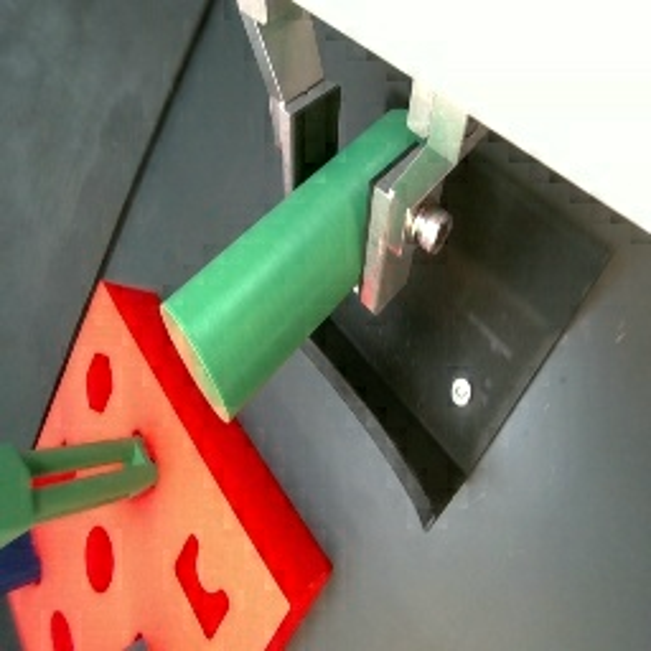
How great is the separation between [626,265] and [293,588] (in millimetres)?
206

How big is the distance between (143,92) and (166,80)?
0.070 ft

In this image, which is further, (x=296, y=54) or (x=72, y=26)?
(x=72, y=26)

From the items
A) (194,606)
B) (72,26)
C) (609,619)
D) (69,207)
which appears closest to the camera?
(609,619)

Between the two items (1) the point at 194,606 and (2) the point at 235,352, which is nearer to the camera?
(2) the point at 235,352

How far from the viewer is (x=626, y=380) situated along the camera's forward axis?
181mm

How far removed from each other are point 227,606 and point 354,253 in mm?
205

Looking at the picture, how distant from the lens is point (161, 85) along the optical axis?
0.341m

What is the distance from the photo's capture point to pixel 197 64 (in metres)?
0.340

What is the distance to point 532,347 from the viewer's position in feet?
0.640

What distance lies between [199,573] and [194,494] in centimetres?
3.5

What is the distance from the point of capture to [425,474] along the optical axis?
17.2 cm

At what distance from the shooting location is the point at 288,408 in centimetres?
27.2

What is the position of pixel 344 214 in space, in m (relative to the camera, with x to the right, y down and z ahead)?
(0.009, -0.029, 0.136)

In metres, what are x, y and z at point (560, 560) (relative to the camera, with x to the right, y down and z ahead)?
(0.117, 0.084, 0.189)

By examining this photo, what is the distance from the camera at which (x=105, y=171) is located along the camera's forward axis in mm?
355

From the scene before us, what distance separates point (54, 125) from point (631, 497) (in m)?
0.441

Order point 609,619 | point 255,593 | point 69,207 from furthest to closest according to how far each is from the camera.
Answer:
point 69,207 → point 255,593 → point 609,619

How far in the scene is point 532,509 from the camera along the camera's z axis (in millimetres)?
197

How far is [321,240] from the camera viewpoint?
5.21 inches

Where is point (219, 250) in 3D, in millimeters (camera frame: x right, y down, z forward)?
(-77, -46, 313)

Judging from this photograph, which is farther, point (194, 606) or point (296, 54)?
point (194, 606)

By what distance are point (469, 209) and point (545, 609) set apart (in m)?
0.155
